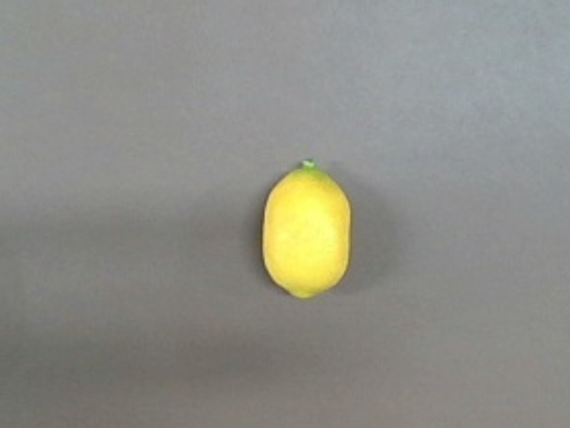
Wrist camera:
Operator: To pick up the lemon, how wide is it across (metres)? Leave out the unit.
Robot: 0.057
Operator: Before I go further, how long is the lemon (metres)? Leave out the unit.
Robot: 0.093
